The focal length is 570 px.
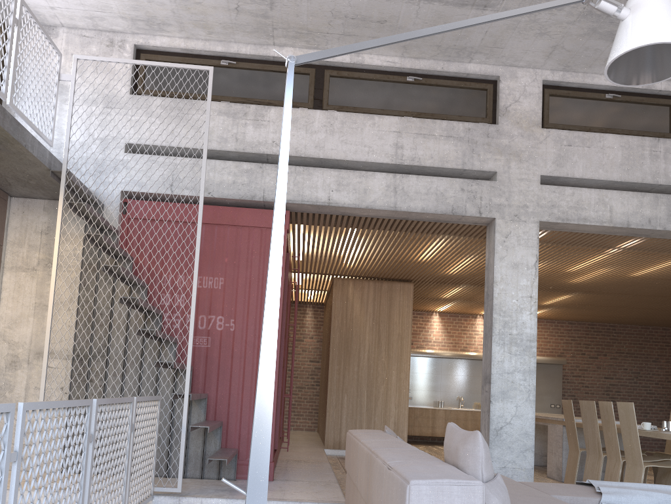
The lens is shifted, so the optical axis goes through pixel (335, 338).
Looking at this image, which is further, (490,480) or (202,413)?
(202,413)

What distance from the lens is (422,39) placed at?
6483 mm

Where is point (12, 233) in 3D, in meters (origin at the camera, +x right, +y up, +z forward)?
(-3.58, 1.16, 6.37)

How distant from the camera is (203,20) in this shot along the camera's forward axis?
634cm

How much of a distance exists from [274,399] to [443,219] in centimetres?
293

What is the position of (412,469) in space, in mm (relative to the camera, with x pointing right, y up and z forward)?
(367, -623, 2742)

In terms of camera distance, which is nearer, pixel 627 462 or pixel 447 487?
pixel 447 487

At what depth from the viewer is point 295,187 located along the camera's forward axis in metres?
6.62

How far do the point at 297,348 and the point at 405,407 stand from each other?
4635 mm

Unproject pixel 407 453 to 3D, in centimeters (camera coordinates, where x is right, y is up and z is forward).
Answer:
(43, -68, 342)

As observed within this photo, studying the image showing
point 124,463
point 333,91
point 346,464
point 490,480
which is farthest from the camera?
point 333,91

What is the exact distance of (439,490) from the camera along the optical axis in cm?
240

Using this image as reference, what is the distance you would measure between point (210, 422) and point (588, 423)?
4.63m

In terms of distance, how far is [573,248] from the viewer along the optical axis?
25.9 feet

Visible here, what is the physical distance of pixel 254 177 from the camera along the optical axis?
6.60 m

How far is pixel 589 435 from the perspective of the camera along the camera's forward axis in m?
7.20

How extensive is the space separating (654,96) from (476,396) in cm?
829

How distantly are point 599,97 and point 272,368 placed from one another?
21.1 ft

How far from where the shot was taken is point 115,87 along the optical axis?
21.6ft

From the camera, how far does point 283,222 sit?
2.69 metres

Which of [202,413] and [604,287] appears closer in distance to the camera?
[202,413]

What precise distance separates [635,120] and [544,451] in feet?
18.7

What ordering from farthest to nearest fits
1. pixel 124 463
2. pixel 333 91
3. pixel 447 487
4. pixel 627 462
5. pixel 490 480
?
pixel 333 91 → pixel 627 462 → pixel 124 463 → pixel 490 480 → pixel 447 487
